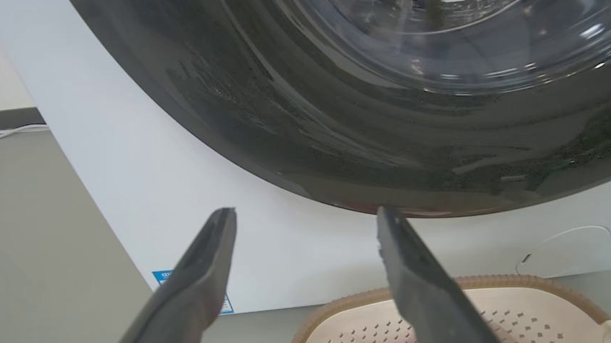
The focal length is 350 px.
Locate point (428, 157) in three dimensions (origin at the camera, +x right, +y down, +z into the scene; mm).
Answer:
(94, -11, 272)

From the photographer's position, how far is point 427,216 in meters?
0.308

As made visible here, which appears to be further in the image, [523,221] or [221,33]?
[523,221]

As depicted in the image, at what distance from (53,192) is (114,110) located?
0.579 m

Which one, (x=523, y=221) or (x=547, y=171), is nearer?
(x=547, y=171)

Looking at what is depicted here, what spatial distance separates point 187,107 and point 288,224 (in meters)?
0.163

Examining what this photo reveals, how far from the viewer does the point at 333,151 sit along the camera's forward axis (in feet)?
0.874

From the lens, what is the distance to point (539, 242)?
1.374 ft

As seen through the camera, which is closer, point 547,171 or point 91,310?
point 547,171

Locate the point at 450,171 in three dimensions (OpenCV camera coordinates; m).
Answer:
(0.114, 0.000, 0.277)

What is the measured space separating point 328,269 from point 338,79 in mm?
237

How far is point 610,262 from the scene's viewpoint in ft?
1.579

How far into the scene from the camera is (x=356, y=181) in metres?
0.279

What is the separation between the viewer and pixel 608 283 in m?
0.495

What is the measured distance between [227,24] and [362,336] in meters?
0.319

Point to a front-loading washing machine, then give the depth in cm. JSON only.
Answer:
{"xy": [299, 255], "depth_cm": 38.5}

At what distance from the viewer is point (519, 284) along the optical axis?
0.348 m

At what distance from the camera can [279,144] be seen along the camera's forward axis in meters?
0.258
